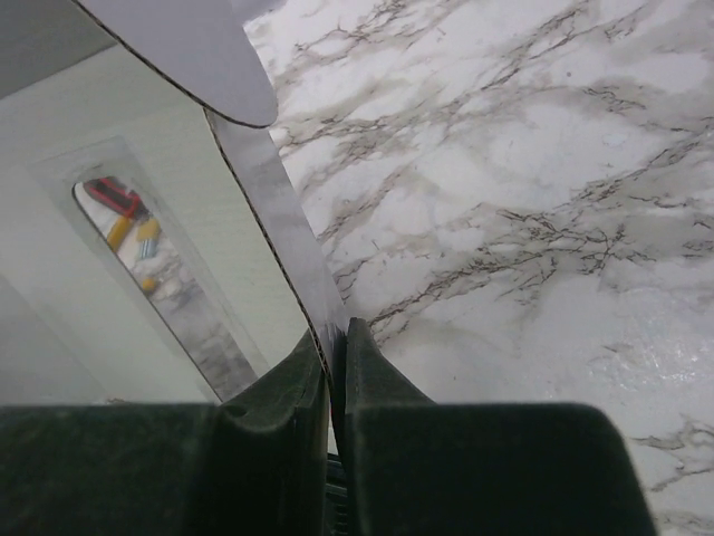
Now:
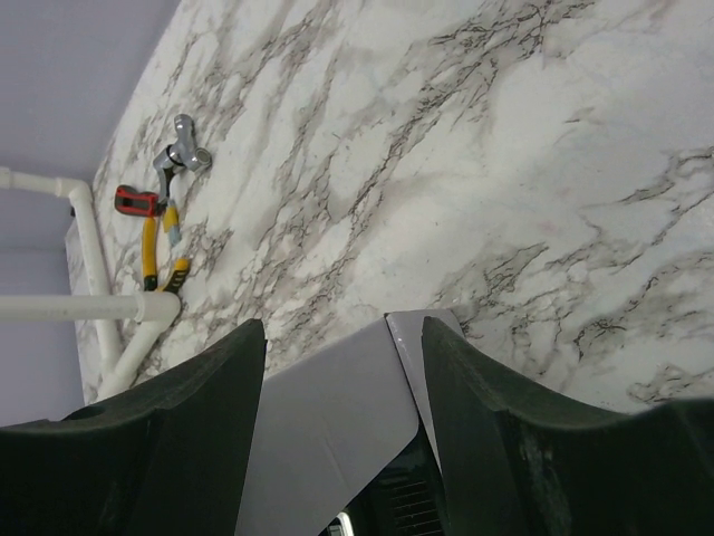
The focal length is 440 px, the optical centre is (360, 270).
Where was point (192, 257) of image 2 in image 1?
[162, 281]
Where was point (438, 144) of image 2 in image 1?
[479, 306]
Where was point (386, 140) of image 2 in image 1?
[427, 276]
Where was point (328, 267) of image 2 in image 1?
hidden
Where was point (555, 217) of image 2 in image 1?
hidden
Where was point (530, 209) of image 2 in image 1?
hidden
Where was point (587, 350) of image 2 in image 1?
out of view
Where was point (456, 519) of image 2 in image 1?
on the gripper
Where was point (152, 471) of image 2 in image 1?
on the gripper
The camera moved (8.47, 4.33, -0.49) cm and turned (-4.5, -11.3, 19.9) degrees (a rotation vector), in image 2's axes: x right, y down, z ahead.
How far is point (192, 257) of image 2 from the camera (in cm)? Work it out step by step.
Same point in image 1: (162, 281)
Lens distortion: small
Corrected for the turn = (162, 281) rotated by (4.5, 11.3, -19.9) degrees = (267, 295)
Disparity in x = 267 - 192 = 75 px
Pixels from centre = 267 - 360 = -93 px
Depth = (focal length * move right - pixels from centre * move ahead) / disparity = (440 * 8.47 - (-93) * (-0.49)) / 75 = (3726.8 - 45.57) / 75 = 3681.23 / 75 = 49.1 cm
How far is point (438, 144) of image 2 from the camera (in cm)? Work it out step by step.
Same point in image 1: (479, 306)
Lens distortion: small
Corrected for the turn = (479, 306) rotated by (4.5, 11.3, -19.9) degrees = (577, 212)
Disparity in x = 577 - 438 = 139 px
Pixels from centre = 577 - 360 = 217 px
Depth = (focal length * move right - pixels from centre * move ahead) / disparity = (440 * 8.47 - 217 * (-0.49)) / 139 = (3726.8 - (-106.33)) / 139 = 3833.13 / 139 = 27.6 cm
